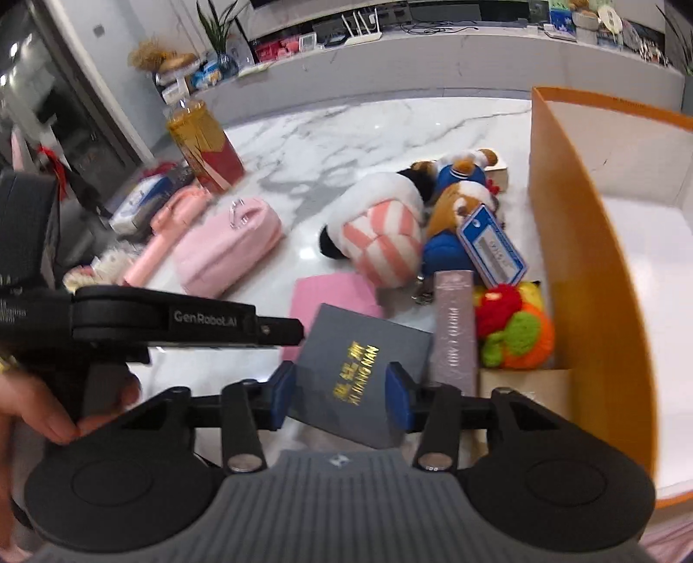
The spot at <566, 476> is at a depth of 4.6 centimetres.
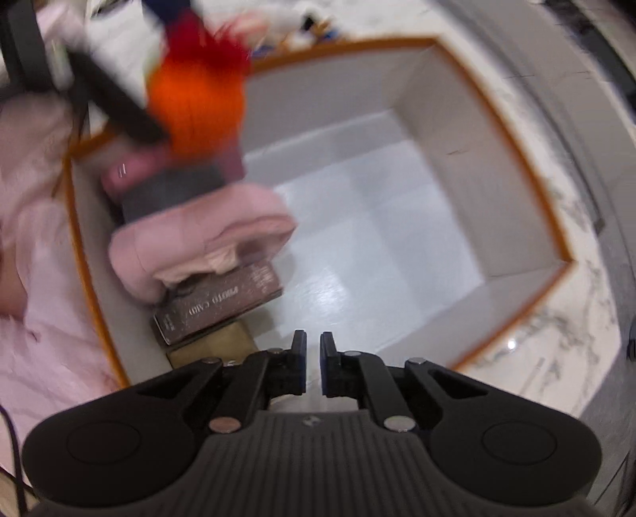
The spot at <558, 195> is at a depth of 24.8 centimetres.
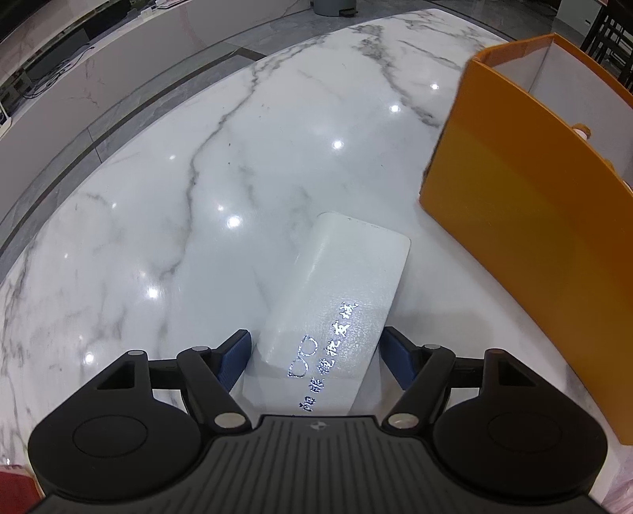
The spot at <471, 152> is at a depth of 11.8 centimetres.
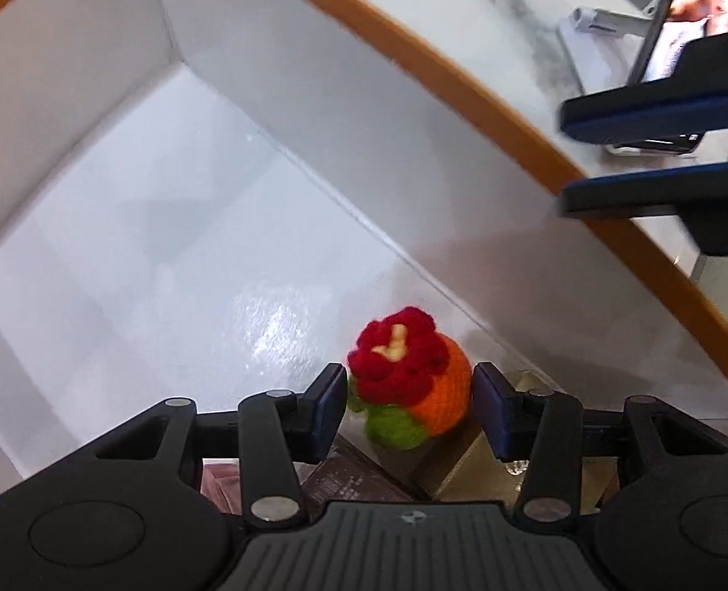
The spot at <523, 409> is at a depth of 10.4 centimetres.
